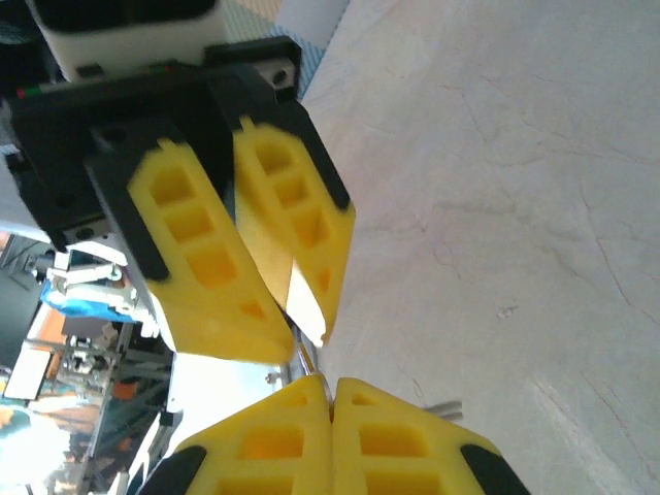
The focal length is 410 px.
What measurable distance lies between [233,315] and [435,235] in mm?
188

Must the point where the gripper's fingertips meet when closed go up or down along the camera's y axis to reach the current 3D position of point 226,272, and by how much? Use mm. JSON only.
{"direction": "up", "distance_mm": 29}

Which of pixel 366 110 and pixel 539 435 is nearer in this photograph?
pixel 539 435

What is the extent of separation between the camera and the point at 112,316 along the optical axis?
4.440ft

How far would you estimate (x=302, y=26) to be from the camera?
2.040 ft

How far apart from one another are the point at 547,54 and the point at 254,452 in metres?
0.246

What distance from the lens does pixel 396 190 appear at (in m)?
0.315

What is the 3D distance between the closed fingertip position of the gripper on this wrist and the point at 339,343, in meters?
0.237

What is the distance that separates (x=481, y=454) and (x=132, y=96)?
11.9 centimetres

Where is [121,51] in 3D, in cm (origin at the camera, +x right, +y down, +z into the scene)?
(-6.1, -5.9, 11.9)

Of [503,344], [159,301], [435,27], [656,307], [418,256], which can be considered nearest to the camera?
[159,301]

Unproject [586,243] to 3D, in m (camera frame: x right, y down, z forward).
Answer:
(0.111, -0.002, 0.171)

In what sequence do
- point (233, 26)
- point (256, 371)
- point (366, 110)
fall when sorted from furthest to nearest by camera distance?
point (233, 26)
point (256, 371)
point (366, 110)

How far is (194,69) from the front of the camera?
126mm

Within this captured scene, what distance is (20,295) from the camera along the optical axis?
90.1cm

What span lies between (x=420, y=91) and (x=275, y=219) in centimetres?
26.1

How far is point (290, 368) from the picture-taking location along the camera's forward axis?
38.9 cm

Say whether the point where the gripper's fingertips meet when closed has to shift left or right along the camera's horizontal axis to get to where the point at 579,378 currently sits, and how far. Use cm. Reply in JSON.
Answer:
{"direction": "right", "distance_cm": 9.9}

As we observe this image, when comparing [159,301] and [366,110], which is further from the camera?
[366,110]

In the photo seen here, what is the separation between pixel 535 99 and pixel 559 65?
0.019 metres

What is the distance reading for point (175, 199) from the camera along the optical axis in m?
0.111

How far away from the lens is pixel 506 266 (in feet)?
0.669

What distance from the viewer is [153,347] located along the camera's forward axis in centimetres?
377.9

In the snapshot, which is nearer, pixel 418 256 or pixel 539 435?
pixel 539 435

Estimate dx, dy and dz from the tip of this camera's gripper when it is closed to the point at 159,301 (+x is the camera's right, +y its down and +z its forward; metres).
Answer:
(-0.040, -0.023, 0.000)

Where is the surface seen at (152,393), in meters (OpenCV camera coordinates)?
(-1.531, 1.278, 3.561)
